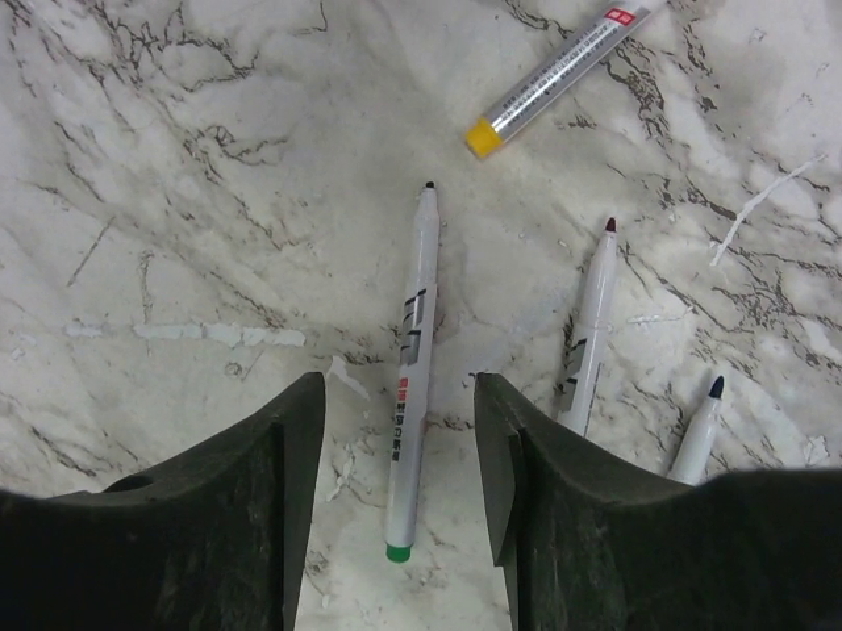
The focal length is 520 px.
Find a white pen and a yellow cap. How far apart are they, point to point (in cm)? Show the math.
White pen: pixel (419, 308), depth ≈ 16.2 cm
Yellow cap: pixel (480, 138), depth ≈ 15.0 cm
Difference across the image ≈ 5.2 cm
Depth difference = 16.2 − 15.0 = 1.2 cm
Total distance = √(difference across the image² + depth difference²) = √(5.2² + 1.2²) = 5.3 cm
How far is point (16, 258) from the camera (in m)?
0.18
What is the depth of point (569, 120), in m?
0.15
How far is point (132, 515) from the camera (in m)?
0.05
